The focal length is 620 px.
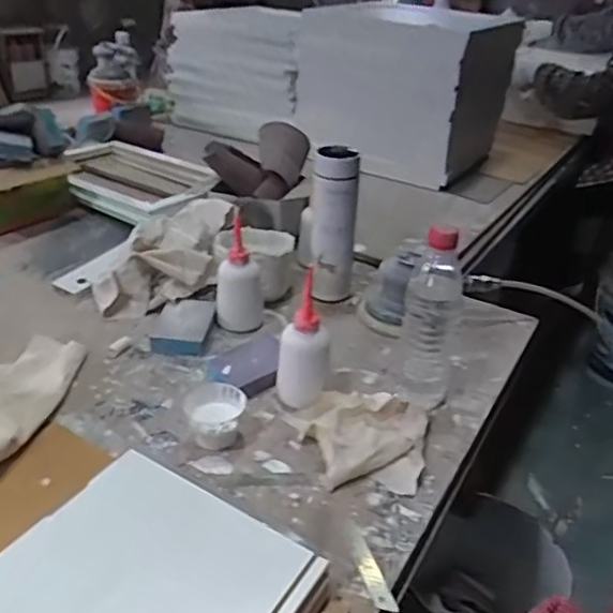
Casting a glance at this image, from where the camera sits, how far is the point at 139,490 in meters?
0.557

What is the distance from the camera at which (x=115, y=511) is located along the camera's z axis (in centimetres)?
54.2

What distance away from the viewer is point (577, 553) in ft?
4.898

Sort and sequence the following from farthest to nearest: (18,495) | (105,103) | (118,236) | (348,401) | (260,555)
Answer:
(105,103) > (118,236) > (348,401) > (18,495) > (260,555)

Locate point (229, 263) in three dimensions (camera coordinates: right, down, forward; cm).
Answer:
(-10.0, -5.7, 80.3)

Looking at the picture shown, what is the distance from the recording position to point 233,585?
1.659ft

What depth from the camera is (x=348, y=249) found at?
2.991 feet

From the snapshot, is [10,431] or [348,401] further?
[348,401]

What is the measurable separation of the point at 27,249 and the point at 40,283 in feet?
0.639

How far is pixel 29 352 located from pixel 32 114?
1.624 feet

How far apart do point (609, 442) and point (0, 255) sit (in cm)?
176.3

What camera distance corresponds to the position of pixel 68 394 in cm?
72.7

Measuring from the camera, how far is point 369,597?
522 millimetres

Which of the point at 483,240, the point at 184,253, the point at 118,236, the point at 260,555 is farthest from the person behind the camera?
the point at 483,240

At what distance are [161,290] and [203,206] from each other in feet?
0.561

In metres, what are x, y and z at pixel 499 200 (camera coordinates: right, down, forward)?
(0.420, -0.229, 1.336)

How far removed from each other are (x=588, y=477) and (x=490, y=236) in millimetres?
999

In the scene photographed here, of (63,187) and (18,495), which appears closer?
(18,495)

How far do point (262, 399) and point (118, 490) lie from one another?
220mm

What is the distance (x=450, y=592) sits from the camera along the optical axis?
124.7 cm

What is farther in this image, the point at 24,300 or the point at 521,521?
the point at 521,521

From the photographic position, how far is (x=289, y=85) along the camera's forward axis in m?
1.519

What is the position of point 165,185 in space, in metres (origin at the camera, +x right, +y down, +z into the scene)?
(-0.294, -0.251, 1.283)
